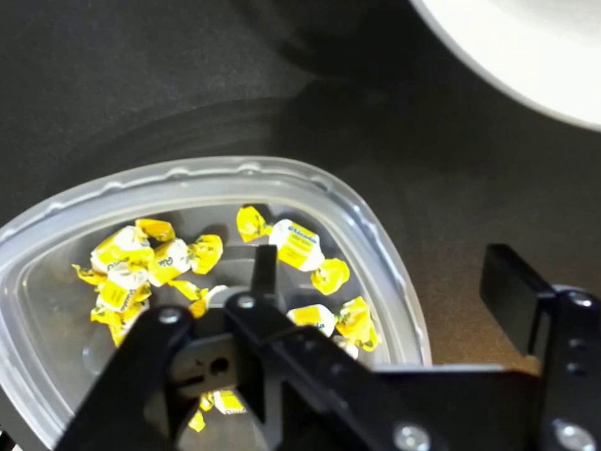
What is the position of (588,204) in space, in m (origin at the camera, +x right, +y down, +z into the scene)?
(0.124, -0.009, 0.199)

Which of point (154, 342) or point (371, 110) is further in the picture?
point (371, 110)

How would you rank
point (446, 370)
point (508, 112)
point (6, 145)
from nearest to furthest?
point (446, 370)
point (508, 112)
point (6, 145)

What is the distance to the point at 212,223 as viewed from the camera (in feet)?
0.703

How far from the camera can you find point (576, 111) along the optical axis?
0.114 meters

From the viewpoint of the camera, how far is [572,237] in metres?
0.206

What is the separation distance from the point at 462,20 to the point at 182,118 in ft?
0.407

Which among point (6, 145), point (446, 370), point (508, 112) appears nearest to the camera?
point (446, 370)

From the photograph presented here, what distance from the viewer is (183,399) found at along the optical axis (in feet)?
0.365

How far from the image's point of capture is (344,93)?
0.186 meters

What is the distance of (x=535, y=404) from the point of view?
0.076m

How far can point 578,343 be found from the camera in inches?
3.70

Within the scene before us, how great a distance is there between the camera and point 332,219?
0.153 m

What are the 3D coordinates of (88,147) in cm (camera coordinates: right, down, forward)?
(-9.5, -3.5, 20.6)

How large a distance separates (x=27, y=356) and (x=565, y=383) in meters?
0.200

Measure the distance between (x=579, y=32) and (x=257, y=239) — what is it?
144 millimetres

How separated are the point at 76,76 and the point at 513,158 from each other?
0.186 metres

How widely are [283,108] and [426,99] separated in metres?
0.058

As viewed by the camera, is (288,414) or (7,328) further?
(7,328)

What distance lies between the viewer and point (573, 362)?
88 mm

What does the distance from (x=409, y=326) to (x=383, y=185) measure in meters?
0.064

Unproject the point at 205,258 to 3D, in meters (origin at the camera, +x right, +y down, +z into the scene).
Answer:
(-0.044, 0.015, 0.214)

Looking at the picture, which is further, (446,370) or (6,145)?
(6,145)
